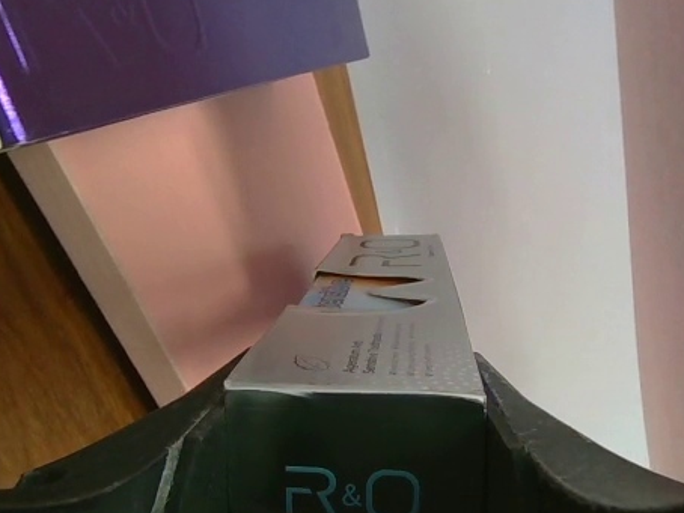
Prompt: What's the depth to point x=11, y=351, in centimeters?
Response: 17.2

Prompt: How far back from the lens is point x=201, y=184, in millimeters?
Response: 213

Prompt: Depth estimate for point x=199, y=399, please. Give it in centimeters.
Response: 11.2

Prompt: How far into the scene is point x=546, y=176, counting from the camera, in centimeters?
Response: 46.8

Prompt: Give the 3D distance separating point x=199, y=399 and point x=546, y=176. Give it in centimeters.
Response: 41.5

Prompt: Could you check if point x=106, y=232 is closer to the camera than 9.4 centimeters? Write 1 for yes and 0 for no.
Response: 0

